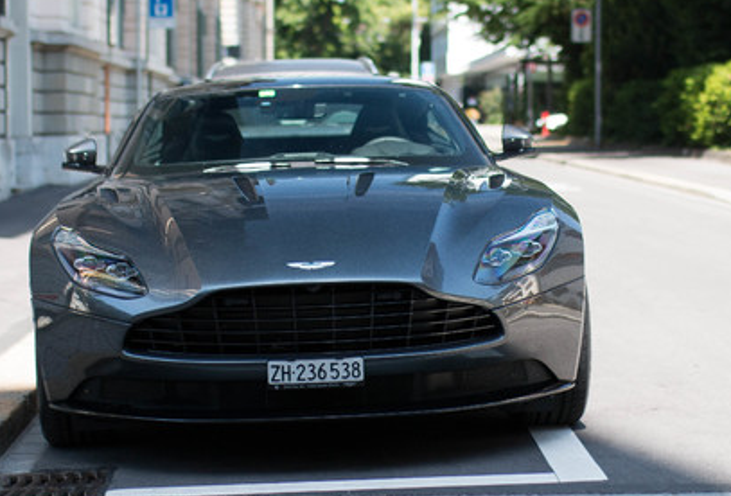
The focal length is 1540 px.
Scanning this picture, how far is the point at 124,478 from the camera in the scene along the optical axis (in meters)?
5.46

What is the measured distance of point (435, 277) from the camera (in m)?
5.24

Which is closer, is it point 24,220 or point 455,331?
point 455,331

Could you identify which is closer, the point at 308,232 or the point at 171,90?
the point at 308,232

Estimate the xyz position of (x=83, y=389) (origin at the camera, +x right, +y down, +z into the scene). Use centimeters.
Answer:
(-100, 50, 546)

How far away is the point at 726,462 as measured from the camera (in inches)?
217

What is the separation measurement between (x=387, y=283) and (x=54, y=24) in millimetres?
18684

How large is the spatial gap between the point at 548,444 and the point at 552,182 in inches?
745

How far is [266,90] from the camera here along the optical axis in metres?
7.26

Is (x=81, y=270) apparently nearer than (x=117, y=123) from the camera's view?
Yes

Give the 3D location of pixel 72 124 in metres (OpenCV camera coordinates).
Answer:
(-4.37, -1.84, 23.05)

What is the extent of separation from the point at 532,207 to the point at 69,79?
18.0 meters

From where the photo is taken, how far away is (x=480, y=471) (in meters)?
5.37

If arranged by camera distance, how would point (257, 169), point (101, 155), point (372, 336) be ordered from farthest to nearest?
1. point (101, 155)
2. point (257, 169)
3. point (372, 336)

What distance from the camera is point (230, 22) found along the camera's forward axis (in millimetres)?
69036

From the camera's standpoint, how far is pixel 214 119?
709 cm

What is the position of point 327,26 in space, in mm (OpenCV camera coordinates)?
(-1910, -11239, 77785)

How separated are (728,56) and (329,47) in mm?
43772

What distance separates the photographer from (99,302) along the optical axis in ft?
17.5

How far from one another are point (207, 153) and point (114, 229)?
1.38 meters

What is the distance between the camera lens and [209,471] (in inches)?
217

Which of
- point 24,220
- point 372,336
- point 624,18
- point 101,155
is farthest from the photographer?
point 624,18

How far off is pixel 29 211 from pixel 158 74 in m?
18.6
